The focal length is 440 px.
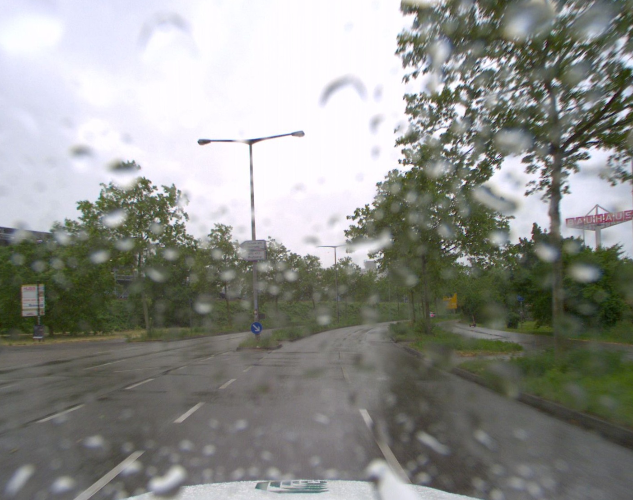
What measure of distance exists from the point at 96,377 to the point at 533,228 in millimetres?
46030

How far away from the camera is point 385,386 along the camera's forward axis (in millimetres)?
9140

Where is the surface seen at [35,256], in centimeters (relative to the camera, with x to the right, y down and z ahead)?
(-2298, 52, 3445)

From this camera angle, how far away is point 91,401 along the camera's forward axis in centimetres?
728

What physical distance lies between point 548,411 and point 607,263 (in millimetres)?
18734

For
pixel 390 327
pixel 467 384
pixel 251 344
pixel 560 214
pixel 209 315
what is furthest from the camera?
pixel 209 315

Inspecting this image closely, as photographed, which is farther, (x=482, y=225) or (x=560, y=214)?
(x=482, y=225)

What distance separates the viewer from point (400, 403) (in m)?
7.34

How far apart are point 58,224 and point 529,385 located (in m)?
26.2

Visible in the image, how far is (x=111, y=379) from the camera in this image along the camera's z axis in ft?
33.0

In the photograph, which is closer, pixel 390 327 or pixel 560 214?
pixel 560 214

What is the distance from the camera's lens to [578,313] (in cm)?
2398

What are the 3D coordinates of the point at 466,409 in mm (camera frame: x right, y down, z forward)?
(2372, 2520, 6874)

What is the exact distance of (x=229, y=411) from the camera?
21.3 feet

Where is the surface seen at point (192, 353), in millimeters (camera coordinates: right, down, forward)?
(-5174, 4200, 17389)

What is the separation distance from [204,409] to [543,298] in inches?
853

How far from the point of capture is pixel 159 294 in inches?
2660

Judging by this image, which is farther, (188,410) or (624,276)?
(624,276)

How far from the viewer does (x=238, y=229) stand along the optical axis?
69.4 feet

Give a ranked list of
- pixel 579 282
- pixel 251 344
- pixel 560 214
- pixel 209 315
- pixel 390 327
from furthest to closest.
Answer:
pixel 209 315
pixel 390 327
pixel 579 282
pixel 251 344
pixel 560 214

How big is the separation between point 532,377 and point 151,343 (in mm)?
20733

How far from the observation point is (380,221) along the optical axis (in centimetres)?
2700

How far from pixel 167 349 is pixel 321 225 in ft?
30.5
